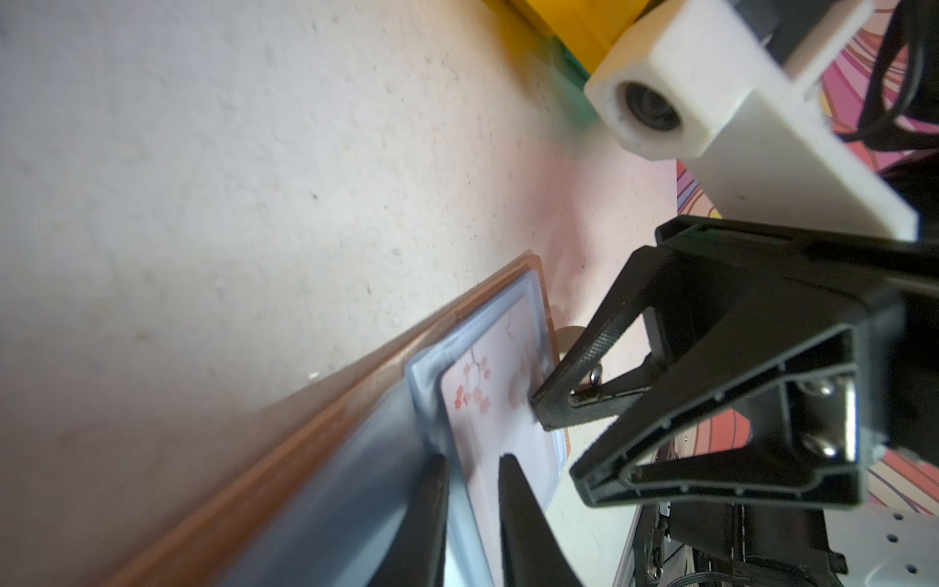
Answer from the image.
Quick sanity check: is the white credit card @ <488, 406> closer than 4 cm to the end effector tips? yep
